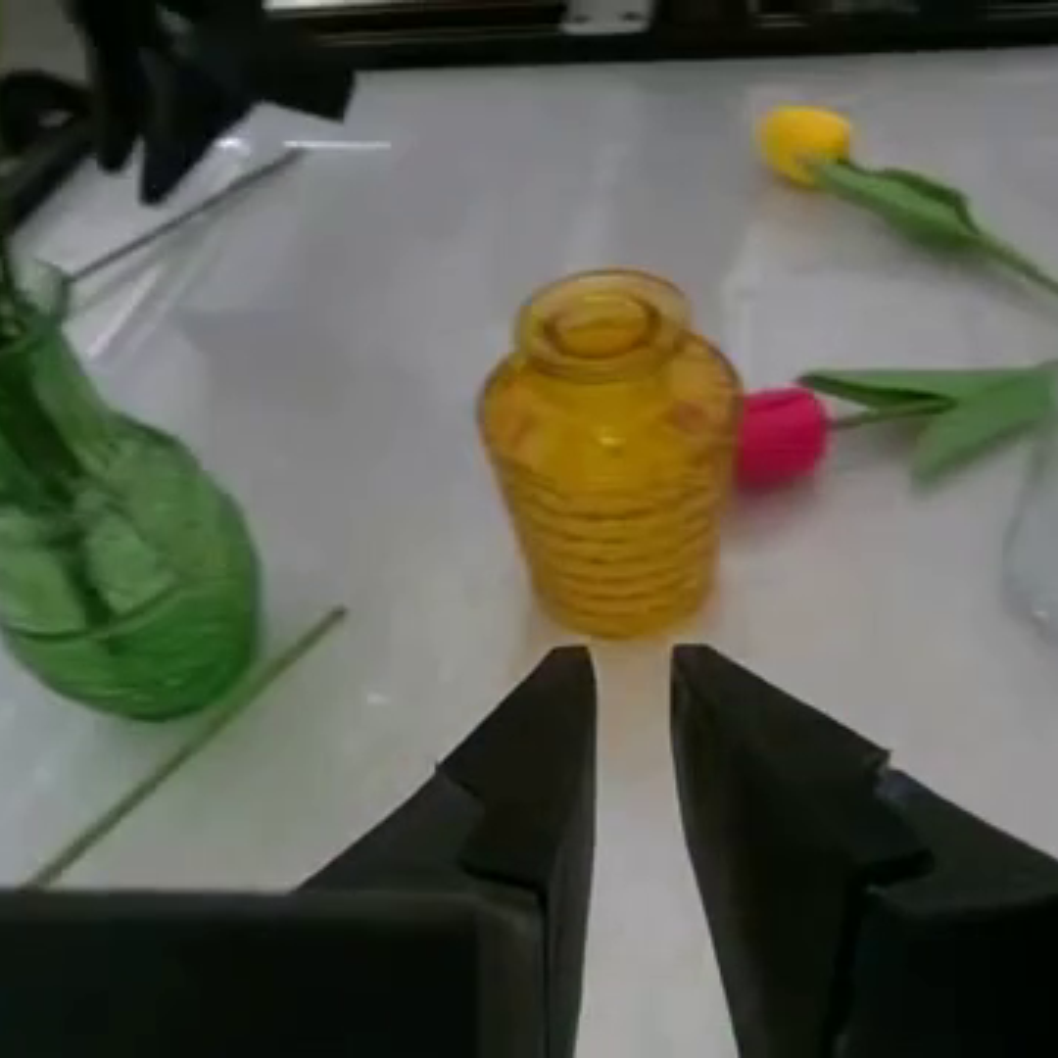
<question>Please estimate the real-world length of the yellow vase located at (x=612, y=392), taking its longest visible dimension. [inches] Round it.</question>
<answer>About 4 inches.</answer>
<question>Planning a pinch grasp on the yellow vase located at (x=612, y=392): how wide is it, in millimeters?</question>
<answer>68 millimeters or so.</answer>
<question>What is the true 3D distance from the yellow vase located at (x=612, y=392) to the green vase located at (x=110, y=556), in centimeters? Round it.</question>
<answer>It comes to 14 centimeters.</answer>
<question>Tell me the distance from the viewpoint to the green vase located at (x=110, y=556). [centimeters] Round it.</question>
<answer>Roughly 25 centimeters.</answer>
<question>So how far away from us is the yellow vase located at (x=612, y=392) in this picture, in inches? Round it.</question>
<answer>Estimated at 9 inches.</answer>
